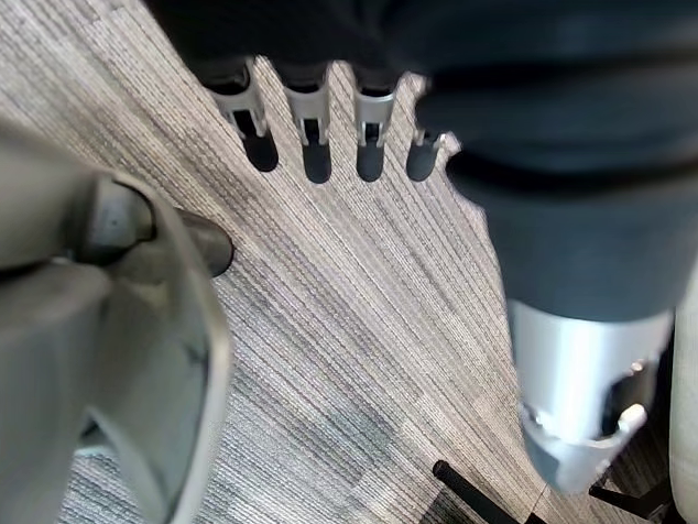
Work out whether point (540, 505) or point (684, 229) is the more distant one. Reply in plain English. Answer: For point (540, 505) versus point (684, 229), the deeper object is point (540, 505).
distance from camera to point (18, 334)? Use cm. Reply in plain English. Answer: Along the camera's viewing axis, point (18, 334) is 7.4 centimeters out.
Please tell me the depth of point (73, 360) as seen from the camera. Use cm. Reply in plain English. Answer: The distance between the lens and point (73, 360) is 9.2 centimeters.
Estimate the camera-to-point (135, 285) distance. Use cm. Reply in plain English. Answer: Point (135, 285) has a depth from the camera of 11.2 centimeters.
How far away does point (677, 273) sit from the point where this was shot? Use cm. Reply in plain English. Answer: The camera is separated from point (677, 273) by 7.6 centimeters.
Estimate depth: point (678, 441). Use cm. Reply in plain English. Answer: From where the picture was taken, point (678, 441) is about 55.8 centimeters away.
